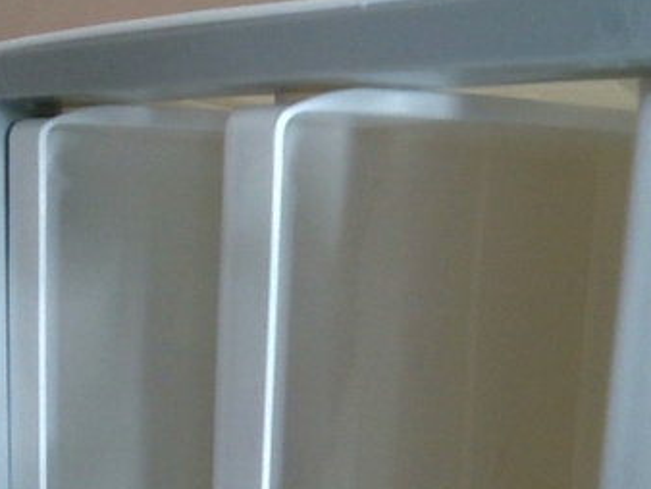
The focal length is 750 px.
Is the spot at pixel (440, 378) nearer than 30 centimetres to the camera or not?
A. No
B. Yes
B
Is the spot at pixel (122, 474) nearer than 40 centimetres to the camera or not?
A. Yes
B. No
A
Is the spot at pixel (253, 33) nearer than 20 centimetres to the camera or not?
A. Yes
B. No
A
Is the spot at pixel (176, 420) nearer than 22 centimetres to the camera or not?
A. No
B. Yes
B
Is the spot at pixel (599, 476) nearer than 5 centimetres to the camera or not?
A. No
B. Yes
A
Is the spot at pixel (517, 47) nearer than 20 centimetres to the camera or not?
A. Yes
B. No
A
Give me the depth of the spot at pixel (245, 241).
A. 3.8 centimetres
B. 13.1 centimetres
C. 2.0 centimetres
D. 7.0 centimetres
B
